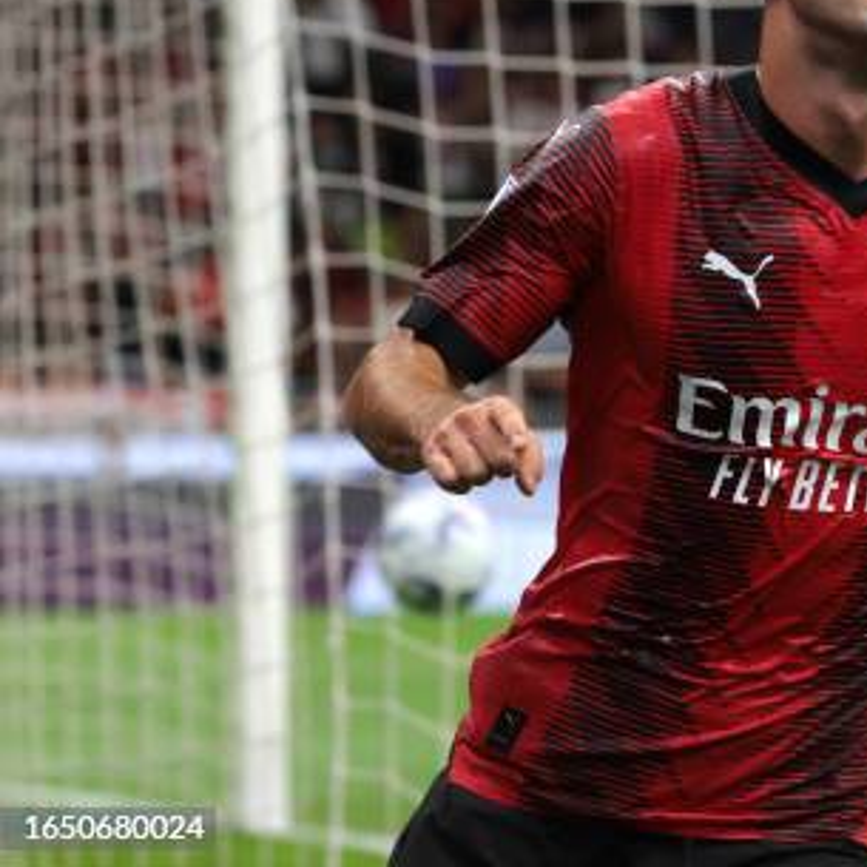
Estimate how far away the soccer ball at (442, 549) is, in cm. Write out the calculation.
Edge pixels: (432, 486), (432, 613)
Real size ≈ 31.3 cm
Apparent size = 613 - 486 = 127 px
Focal length ≈ 6100 px
Depth = focal length · real size / apparent size = 6100 · 31.3 / 127 = 1503.4 cm
